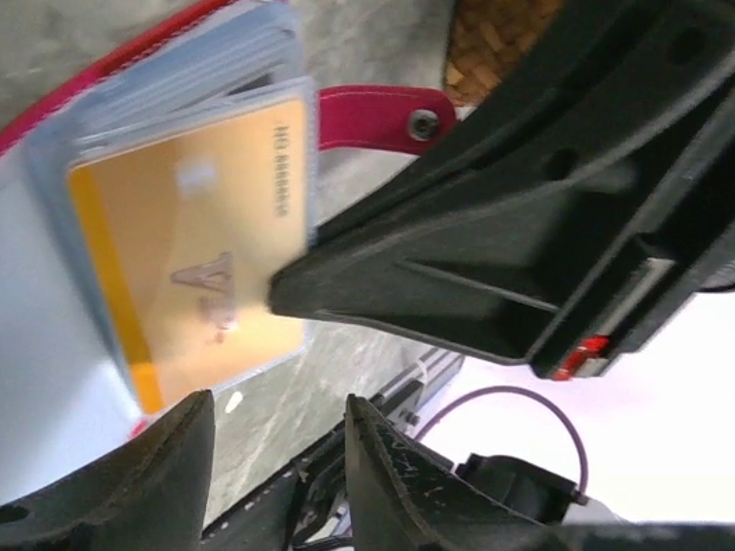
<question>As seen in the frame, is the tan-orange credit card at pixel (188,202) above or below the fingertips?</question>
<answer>above</answer>
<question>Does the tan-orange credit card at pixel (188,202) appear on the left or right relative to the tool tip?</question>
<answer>left</answer>
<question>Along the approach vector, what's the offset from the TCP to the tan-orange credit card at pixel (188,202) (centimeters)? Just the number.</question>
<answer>2.6</answer>
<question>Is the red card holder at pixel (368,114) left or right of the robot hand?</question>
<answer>right</answer>
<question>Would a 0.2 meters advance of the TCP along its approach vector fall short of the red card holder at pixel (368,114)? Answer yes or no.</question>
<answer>no</answer>
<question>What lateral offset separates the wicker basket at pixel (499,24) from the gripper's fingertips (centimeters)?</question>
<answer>8.5 to the right</answer>
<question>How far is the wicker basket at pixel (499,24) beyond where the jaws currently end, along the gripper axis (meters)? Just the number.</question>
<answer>0.173</answer>
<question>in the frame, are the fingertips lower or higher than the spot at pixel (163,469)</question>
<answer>higher</answer>
